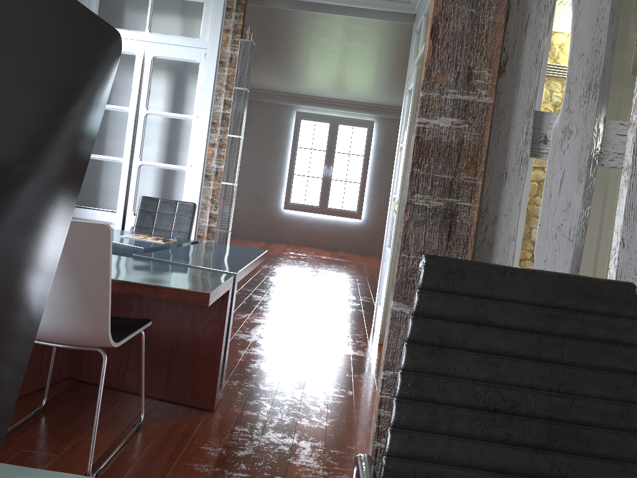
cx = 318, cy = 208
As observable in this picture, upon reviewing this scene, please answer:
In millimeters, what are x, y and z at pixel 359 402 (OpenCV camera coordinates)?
(225, 1070, 3036)

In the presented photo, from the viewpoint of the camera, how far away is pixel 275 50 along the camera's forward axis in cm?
768

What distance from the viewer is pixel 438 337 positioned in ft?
3.45

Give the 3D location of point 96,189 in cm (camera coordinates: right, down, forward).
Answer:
(-203, -17, 503)

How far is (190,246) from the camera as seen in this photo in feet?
11.7

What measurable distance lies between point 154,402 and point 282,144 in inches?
346

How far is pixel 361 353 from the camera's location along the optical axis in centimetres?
398

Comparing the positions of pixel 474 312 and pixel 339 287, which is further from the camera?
pixel 339 287

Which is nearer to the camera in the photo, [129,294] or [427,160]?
[427,160]

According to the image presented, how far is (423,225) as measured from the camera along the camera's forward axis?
1356 mm

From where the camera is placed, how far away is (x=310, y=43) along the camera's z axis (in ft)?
23.2

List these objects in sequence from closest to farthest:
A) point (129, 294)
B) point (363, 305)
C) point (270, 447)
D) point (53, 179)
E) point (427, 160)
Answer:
point (53, 179)
point (427, 160)
point (129, 294)
point (270, 447)
point (363, 305)

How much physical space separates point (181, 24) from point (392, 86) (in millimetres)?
4803

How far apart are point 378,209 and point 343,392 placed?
8.10 m

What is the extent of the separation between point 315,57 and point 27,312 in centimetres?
774

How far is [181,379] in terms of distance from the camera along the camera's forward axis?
2690mm

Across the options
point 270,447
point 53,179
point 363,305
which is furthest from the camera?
point 363,305

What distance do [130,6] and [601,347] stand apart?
4981 mm

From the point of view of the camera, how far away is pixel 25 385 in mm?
2552

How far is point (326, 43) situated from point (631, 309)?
637 centimetres

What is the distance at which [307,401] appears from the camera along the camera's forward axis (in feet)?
9.69

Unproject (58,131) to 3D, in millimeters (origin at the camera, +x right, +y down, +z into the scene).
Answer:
(-158, -47, 334)

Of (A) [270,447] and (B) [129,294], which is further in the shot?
(A) [270,447]
